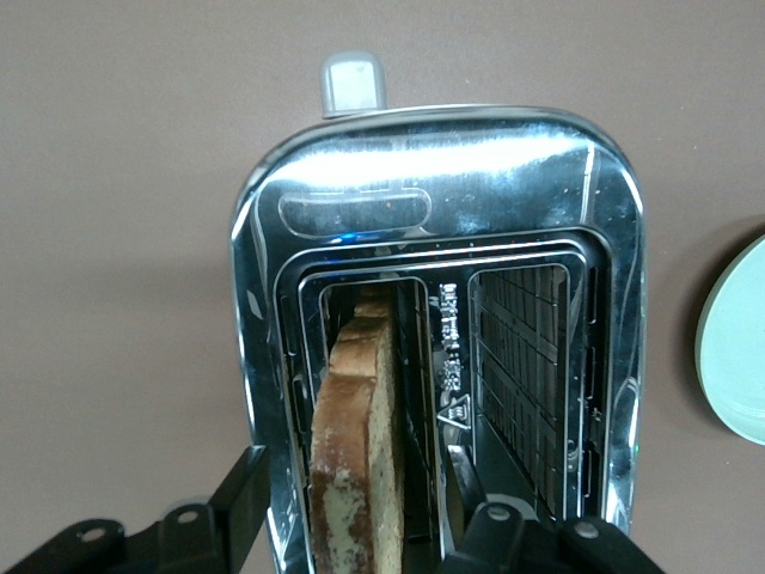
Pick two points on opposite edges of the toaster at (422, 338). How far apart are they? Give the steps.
Real size ≈ 14.8 cm
Endpoints: (239, 350), (643, 325)
Size in the image = √((643 - 239)² + (350 - 325)²) = 405 px
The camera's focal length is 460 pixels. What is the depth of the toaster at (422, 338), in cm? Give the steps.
Depth = focal length · real size / size in the image = 460 · 14.8 / 405 = 16.8 cm
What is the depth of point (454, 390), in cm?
17.0
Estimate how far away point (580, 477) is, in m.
0.19
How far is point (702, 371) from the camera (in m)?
0.36
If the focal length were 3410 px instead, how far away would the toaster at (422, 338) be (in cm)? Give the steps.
Depth = focal length · real size / size in the image = 3410 · 14.8 / 405 = 124.6 cm
